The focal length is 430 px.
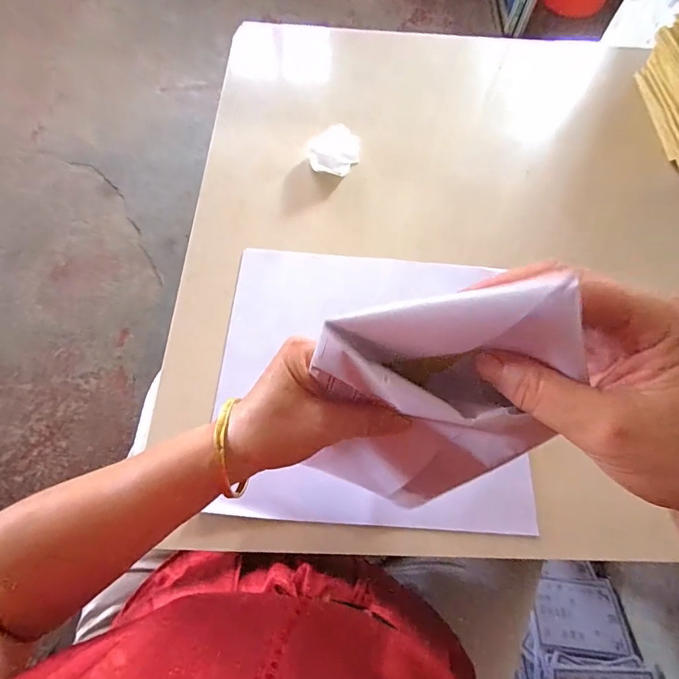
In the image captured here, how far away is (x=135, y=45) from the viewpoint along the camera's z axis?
1.685 m

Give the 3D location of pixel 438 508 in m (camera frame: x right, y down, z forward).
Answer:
(0.098, 0.167, 0.428)

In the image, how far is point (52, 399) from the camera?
1141 mm

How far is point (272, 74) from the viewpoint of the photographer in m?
0.658

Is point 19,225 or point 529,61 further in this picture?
point 19,225

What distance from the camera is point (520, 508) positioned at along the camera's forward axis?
0.421 metres

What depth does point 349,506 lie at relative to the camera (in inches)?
16.45

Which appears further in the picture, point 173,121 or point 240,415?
point 173,121

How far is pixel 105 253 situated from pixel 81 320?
219mm

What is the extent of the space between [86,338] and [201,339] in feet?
3.005

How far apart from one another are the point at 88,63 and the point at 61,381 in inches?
50.04

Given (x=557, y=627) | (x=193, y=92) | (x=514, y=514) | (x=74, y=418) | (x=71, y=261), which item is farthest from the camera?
(x=193, y=92)

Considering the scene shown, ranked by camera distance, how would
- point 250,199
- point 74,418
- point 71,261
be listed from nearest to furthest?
point 250,199, point 74,418, point 71,261

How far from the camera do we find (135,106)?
1.496 meters

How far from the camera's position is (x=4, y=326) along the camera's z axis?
1.258m

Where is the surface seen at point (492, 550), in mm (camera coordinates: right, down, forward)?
(148, 204, 418)

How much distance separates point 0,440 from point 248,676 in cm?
118.0

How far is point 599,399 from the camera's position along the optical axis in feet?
0.537

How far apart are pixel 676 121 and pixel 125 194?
1421 mm

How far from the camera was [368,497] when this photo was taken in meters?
0.415

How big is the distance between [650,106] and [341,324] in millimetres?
773

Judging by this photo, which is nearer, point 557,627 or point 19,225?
point 557,627

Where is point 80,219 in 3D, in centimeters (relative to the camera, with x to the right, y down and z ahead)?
(-79.9, -37.0, 133.7)
